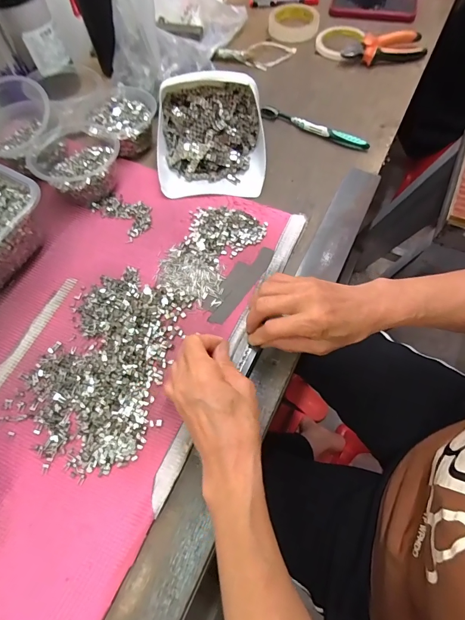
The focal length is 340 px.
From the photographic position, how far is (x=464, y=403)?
0.504 m

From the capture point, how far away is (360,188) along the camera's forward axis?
48.2 centimetres

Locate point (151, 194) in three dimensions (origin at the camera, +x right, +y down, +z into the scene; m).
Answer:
(-0.116, -0.166, 0.492)

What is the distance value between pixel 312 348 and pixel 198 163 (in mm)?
314

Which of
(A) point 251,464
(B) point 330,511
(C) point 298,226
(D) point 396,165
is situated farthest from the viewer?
(D) point 396,165

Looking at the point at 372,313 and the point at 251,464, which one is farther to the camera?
the point at 372,313

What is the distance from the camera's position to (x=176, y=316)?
406 millimetres

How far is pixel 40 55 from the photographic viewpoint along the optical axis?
1.817 ft

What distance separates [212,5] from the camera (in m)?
0.671

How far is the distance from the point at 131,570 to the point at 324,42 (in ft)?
2.829

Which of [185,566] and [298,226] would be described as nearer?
[185,566]

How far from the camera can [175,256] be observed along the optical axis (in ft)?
1.457

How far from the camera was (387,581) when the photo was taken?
14.49 inches

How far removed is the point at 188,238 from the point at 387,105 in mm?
410

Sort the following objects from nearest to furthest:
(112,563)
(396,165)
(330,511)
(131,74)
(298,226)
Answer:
(112,563)
(298,226)
(330,511)
(131,74)
(396,165)

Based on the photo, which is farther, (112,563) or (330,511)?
(330,511)

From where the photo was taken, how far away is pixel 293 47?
2.157 feet

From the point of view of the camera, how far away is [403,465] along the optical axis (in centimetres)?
42.2

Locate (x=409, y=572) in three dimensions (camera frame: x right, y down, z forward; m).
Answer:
(0.175, 0.259, 0.339)

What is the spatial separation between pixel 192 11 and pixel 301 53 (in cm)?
24.0

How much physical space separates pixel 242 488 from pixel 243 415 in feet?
0.174

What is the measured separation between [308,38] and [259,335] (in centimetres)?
65.7

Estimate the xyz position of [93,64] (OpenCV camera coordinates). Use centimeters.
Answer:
(-27.0, -47.6, 66.6)
